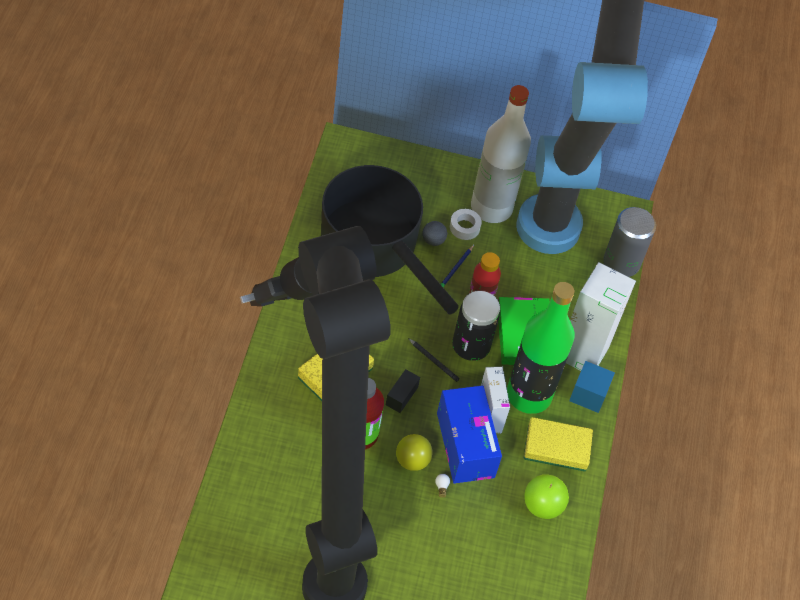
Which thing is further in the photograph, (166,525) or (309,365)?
(166,525)

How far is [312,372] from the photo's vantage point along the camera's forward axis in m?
2.37

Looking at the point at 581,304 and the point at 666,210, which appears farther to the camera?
the point at 666,210

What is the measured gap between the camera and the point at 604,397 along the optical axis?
237.2 cm

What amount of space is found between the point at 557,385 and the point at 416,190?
1.364 feet

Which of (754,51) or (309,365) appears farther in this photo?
(754,51)

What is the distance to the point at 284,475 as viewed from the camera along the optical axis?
2.30 metres

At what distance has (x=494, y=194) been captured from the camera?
8.341ft

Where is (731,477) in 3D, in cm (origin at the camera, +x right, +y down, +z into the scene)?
(75.5, 40.4, 338.1)

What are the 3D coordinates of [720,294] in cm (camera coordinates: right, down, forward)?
(79.2, -1.4, 366.5)

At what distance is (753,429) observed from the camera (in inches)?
136.14

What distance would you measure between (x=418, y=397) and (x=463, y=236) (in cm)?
33.1

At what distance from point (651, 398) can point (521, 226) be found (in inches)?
41.15

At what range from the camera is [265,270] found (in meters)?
3.57

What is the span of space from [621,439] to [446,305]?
118.2cm

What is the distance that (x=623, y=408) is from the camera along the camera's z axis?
11.337 feet

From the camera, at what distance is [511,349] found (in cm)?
243.5

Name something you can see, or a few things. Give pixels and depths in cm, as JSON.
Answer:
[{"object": "jar", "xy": [476, 325], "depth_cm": 235.8}, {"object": "bottle", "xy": [486, 274], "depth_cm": 242.9}]
